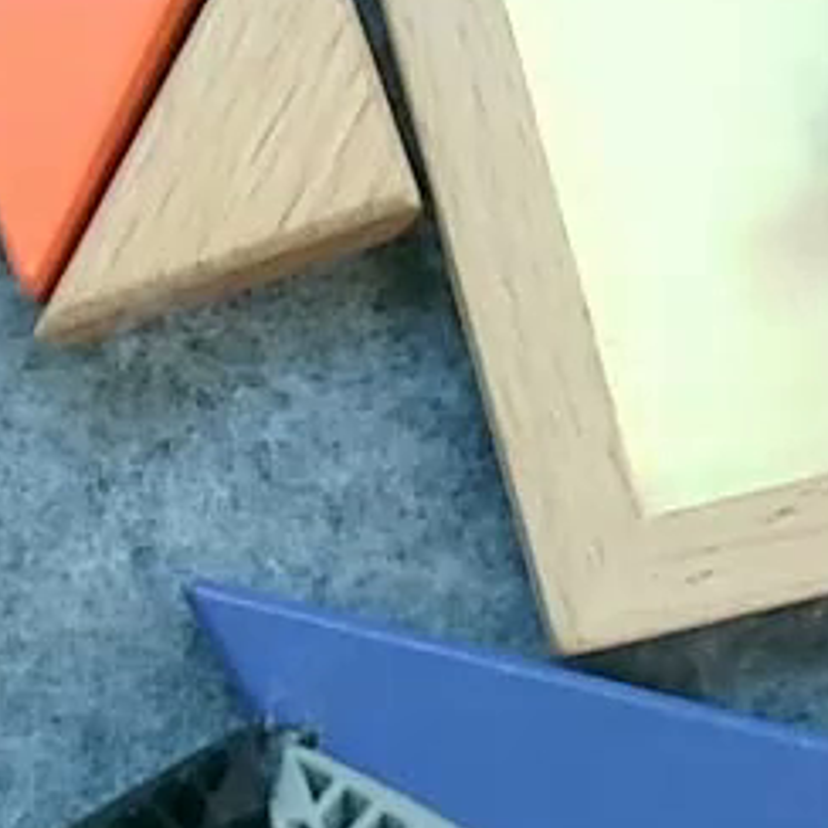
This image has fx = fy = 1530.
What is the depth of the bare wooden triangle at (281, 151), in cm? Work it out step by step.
Actual size ~ 2.4 cm
Opposite edges: (160, 88), (409, 219)
Size in the image = sqrt((409 - 160)**2 + (219 - 88)**2) = 281 px
Depth = focal length * actual size / size in the image = 1530 * 2.4 / 281 = 13.1 cm
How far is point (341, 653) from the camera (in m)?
0.12
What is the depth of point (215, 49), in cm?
12.9
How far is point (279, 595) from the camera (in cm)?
13.3
